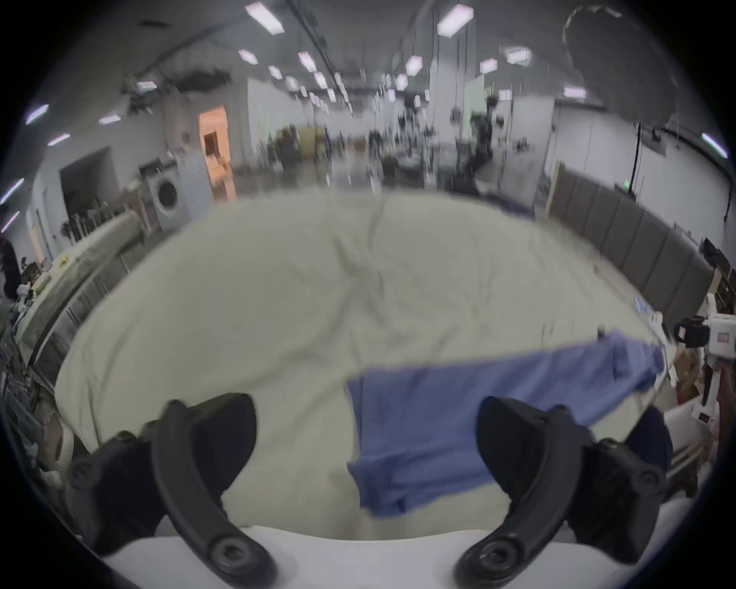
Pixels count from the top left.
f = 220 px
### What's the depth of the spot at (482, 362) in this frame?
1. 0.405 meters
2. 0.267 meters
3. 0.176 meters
2. 0.267 meters

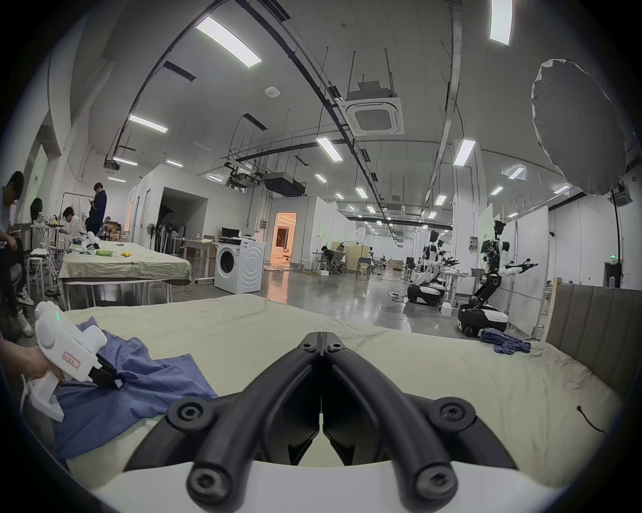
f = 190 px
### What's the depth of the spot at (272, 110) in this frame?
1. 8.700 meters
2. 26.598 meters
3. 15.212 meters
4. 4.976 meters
4. 4.976 meters

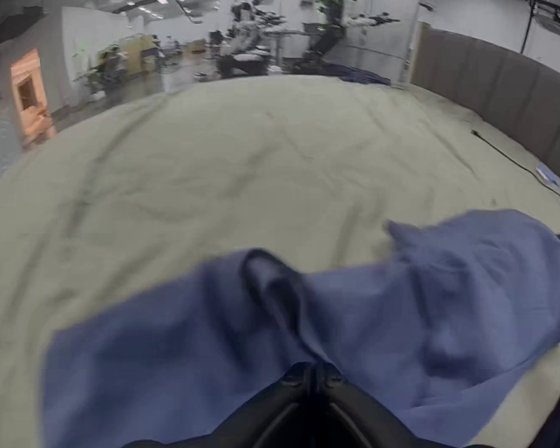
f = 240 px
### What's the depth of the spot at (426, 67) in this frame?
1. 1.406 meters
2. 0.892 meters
2. 0.892 meters

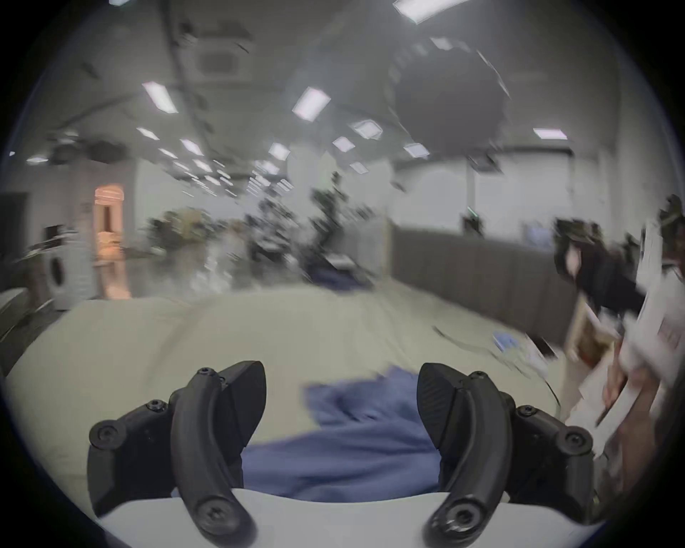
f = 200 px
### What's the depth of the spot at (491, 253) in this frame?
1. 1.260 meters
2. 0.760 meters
2. 0.760 meters

